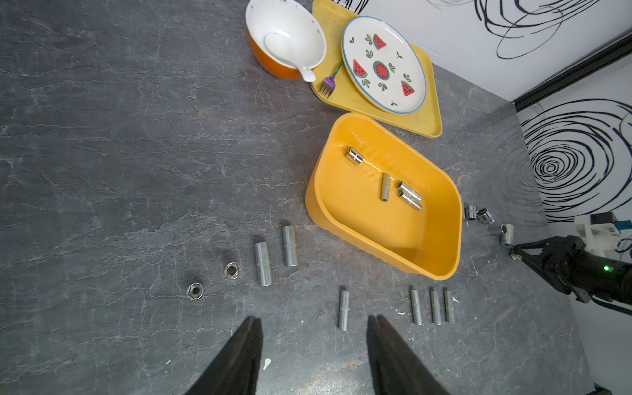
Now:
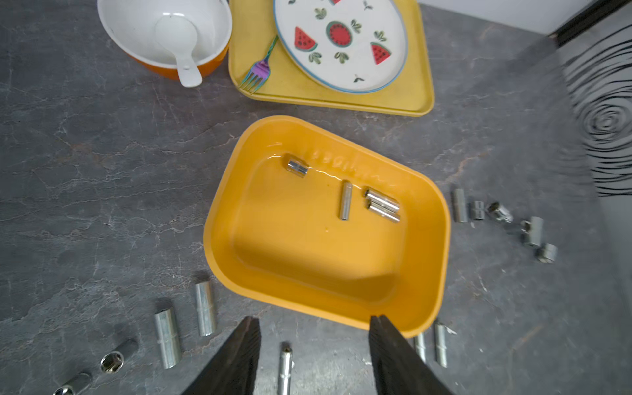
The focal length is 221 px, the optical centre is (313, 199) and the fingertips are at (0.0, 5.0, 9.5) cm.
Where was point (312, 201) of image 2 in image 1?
[362, 184]
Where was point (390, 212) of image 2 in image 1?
[415, 202]
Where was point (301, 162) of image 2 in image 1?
[359, 153]
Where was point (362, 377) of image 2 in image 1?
[395, 323]
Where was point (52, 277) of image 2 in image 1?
[179, 203]
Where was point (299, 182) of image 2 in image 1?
[353, 168]
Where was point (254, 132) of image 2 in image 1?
[342, 121]
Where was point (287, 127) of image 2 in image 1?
[362, 123]
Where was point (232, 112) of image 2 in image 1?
[308, 108]
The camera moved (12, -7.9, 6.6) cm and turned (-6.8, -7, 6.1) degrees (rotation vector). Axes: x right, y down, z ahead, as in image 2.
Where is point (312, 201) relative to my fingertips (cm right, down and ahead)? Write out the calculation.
Same point in image 1: (362, 184)
Lens distortion: small
Corrected for the turn = (362, 184) rotated by (6.8, 7, -6.1) degrees = (389, 149)
Parallax in x = 389 - 312 = 77 px
Pixels from centre = 389 - 313 = 76 px
Depth = (focal length * move right - pixels from centre * move ahead) / parallax = (221 * 12 - 76 * 6.6) / 77 = (2652 - 501.6) / 77 = 2150.4 / 77 = 27.9 cm
Right of the camera = (x - centre x) * depth / focal length = (312 - 313) * 27.9 / 221 = -0.1 cm
Down from the camera = (y - centre y) * depth / focal length = (201 - 199) * 27.9 / 221 = 0.3 cm
Offset = (right, down, depth) - fingertips = (-0.1, 0.3, 27.9) - (0.0, 5.0, 9.5) = (-0.1, -4.7, 18.4) cm
Between the fingers? no
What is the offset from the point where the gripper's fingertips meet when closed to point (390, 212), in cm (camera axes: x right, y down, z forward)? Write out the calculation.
Same point in image 1: (415, 202)
Lens distortion: small
Corrected for the turn = (415, 202) rotated by (6.8, 7, -6.1) degrees = (449, 162)
Parallax in x = 449 - 390 = 59 px
Pixels from centre = 449 - 313 = 136 px
Depth = (focal length * move right - pixels from centre * move ahead) / parallax = (221 * 12 - 136 * 6.6) / 59 = (2652 - 897.6) / 59 = 1754.4 / 59 = 29.7 cm
Right of the camera ≈ 10.3 cm
Down from the camera ≈ 1.6 cm
Offset = (right, down, depth) - fingertips = (10.3, 1.6, 29.7) - (0.0, 5.0, 9.5) = (10.3, -3.4, 20.2) cm
Between the fingers? no
